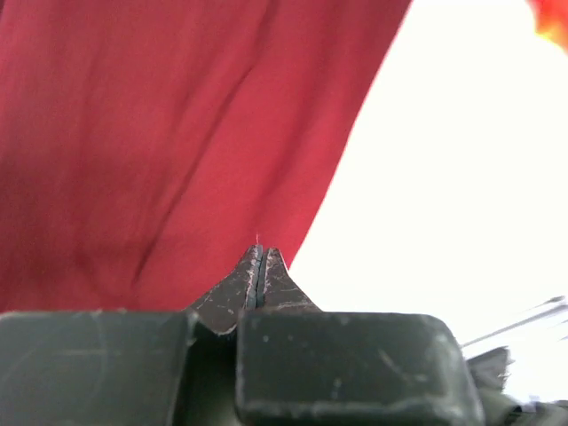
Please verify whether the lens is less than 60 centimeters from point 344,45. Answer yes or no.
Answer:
yes
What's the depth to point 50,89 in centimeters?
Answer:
18.4 centimeters
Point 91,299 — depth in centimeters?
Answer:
21.1 centimeters
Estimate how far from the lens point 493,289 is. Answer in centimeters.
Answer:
42.2 centimeters
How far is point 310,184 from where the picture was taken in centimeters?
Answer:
26.9 centimeters
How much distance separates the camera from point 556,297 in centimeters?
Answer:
50.4 centimeters
